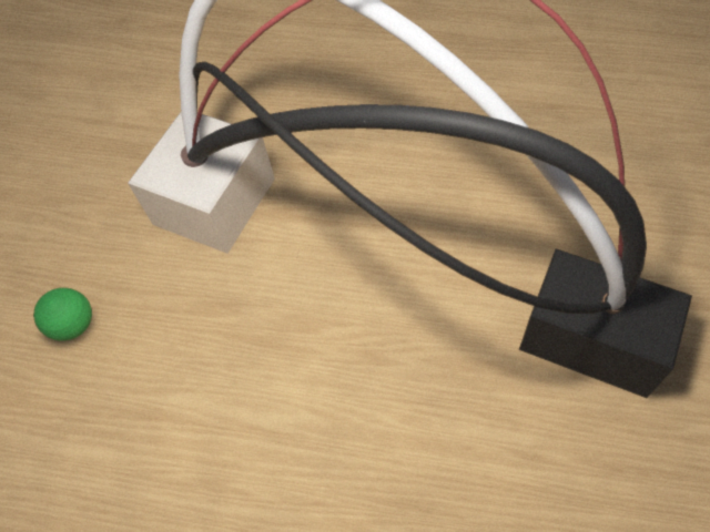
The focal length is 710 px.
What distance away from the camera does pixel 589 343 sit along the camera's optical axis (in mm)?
498

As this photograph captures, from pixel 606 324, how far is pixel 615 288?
0.042 m

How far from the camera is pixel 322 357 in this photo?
572 millimetres

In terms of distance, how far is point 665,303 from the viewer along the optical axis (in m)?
0.498

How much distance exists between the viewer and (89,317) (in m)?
0.582

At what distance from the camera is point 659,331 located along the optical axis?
19.21 inches

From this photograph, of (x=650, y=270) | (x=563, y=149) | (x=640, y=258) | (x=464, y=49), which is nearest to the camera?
(x=563, y=149)

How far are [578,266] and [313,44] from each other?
1.261ft

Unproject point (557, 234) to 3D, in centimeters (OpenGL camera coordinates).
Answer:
(17.7, 2.8, -61.1)

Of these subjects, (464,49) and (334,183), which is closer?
(334,183)

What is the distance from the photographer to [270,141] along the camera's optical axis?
684 mm

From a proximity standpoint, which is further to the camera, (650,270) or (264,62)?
(264,62)

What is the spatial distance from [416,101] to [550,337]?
0.292m

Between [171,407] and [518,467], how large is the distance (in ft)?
0.886

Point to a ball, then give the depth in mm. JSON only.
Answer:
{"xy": [62, 314], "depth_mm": 564}

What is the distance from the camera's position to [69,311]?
1.857ft

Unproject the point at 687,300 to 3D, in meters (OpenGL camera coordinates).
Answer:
(0.240, -0.025, -0.498)

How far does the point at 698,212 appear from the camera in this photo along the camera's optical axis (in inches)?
24.07
